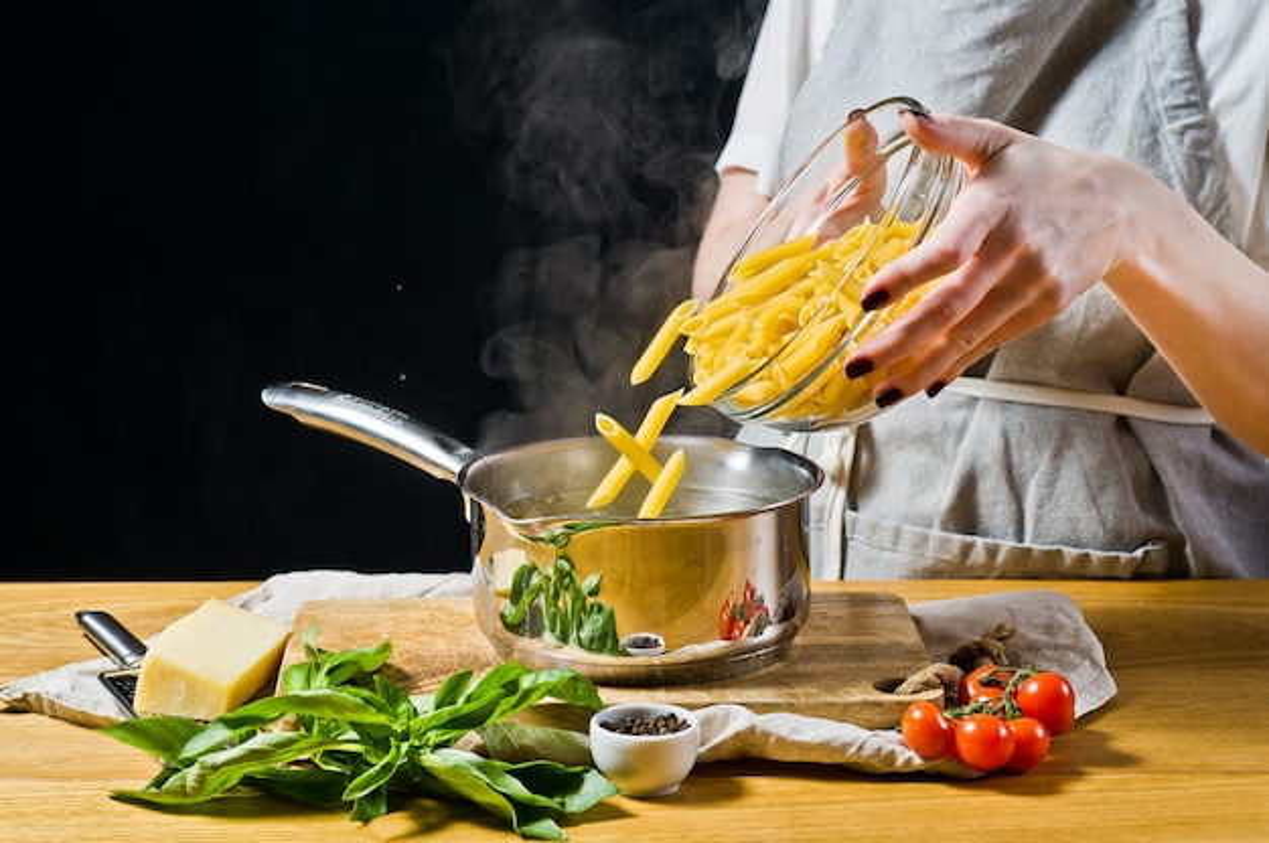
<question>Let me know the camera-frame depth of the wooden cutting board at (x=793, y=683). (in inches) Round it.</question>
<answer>The wooden cutting board at (x=793, y=683) sits about 48 inches away.</answer>
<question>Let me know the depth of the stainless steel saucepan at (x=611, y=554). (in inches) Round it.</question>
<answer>The stainless steel saucepan at (x=611, y=554) sits about 46 inches away.</answer>
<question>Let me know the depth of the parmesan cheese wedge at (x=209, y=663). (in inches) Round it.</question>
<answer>The parmesan cheese wedge at (x=209, y=663) sits about 48 inches away.</answer>
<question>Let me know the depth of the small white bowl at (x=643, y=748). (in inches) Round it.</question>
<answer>The small white bowl at (x=643, y=748) sits about 44 inches away.</answer>
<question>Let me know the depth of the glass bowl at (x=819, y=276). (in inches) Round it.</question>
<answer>The glass bowl at (x=819, y=276) sits about 47 inches away.</answer>
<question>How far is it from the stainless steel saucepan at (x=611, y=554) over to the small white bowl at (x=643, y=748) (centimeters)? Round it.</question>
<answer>I'd say 11 centimeters.</answer>
